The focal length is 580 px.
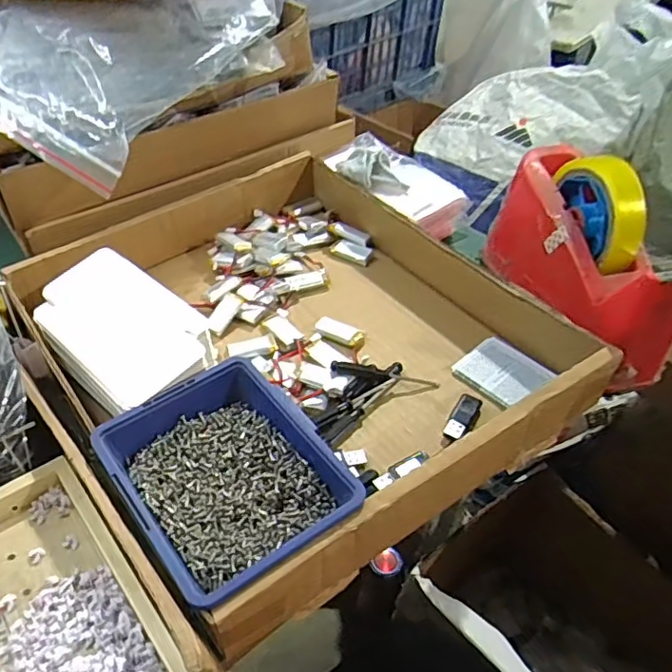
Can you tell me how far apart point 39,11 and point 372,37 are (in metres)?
1.241

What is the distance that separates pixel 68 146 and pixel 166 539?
324mm

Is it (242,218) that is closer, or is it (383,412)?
(383,412)

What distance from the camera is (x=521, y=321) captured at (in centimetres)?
50.5

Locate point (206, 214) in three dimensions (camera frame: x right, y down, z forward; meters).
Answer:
(-0.134, -0.123, 0.602)

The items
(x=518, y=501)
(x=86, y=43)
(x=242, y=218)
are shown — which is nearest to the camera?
(x=86, y=43)

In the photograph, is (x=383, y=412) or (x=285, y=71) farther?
(x=285, y=71)

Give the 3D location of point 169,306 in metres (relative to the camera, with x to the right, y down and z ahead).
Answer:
(-0.130, -0.022, 0.446)

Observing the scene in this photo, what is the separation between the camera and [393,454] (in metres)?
0.429

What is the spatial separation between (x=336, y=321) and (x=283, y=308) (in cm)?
5.8

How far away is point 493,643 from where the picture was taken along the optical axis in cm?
69.7

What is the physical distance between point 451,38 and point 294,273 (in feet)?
5.460

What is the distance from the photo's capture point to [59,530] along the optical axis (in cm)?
36.1

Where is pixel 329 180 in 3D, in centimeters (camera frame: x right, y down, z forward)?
(-1.0, -16.0, 63.8)

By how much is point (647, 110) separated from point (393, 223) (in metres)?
0.964

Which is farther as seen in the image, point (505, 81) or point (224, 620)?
point (505, 81)

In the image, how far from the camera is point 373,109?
1.775m

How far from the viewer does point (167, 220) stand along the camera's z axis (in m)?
0.584

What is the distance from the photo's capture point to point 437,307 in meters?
0.573

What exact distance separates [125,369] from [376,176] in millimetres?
334

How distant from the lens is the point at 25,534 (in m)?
0.357

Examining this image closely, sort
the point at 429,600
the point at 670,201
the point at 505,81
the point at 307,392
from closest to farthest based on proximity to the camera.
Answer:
the point at 307,392 < the point at 429,600 < the point at 670,201 < the point at 505,81

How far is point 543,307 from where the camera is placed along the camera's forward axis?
0.478m
